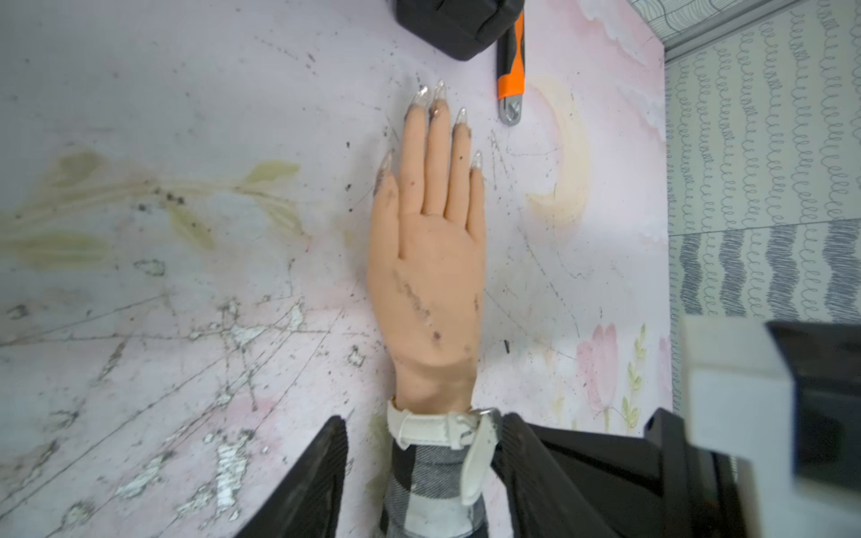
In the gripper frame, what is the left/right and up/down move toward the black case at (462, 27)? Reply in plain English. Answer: Roughly 1.0 in right and 5.1 in up.
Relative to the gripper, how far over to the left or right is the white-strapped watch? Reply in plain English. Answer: Something like 0.6 in right.
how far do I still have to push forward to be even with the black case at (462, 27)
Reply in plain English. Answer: 7.5 in from the fingertips.
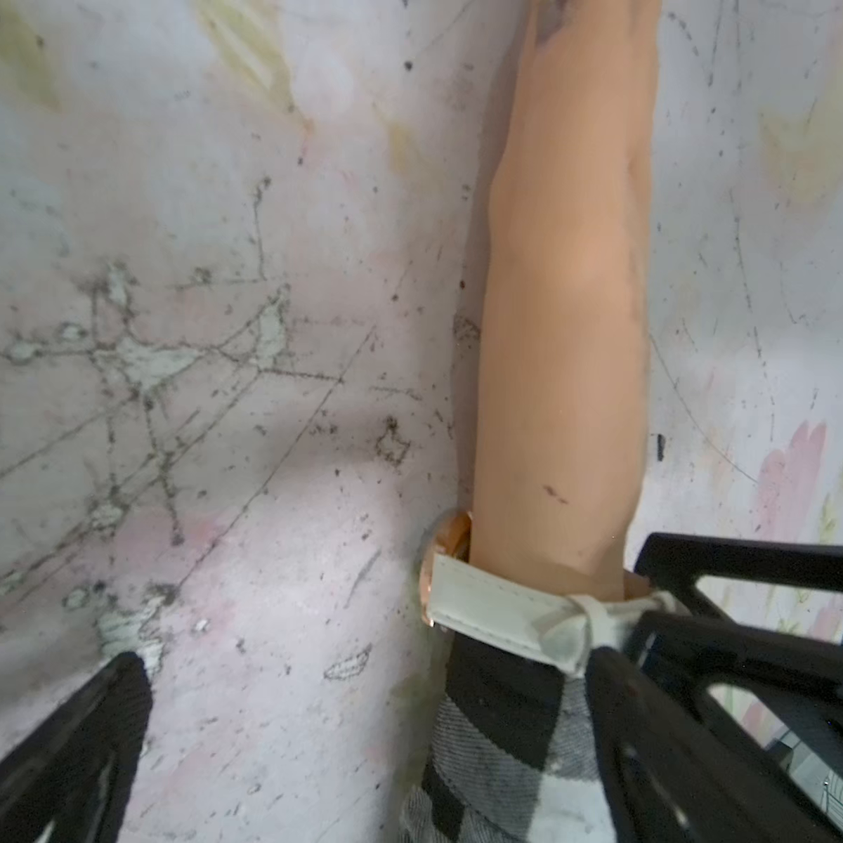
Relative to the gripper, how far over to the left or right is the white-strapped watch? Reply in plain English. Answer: Something like 1.7 in right.
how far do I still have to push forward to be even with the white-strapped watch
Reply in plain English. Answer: 0.6 in from the fingertips.
